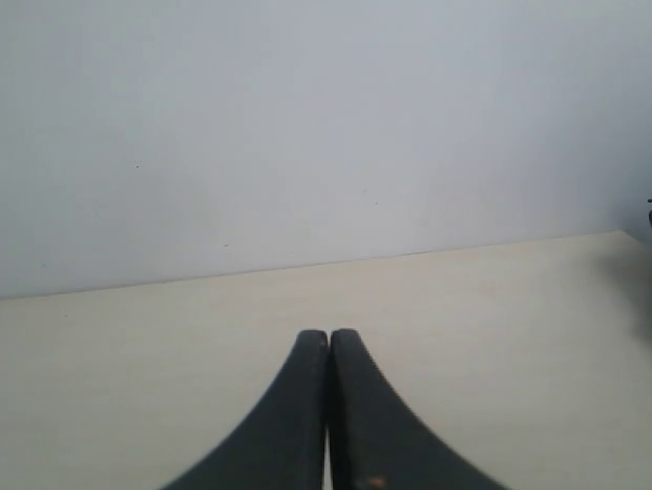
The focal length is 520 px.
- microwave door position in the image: Not visible
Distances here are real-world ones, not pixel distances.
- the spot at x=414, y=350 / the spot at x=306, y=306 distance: 153 mm
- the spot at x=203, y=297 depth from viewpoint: 667 mm
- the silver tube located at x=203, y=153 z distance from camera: No silver tube in this image
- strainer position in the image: Not in the image
